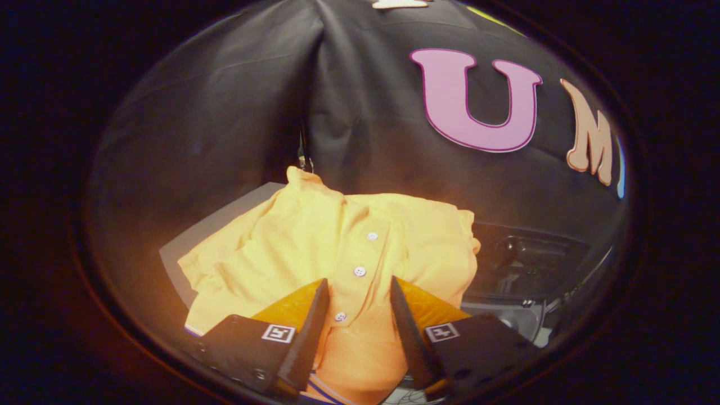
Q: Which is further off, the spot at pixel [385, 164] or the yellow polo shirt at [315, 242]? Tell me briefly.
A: That's the spot at pixel [385, 164].
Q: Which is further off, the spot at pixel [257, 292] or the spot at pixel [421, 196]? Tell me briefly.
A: That's the spot at pixel [421, 196].
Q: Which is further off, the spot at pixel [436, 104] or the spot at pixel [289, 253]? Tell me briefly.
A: That's the spot at pixel [436, 104].
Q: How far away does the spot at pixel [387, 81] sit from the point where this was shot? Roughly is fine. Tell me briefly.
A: 35 centimetres.
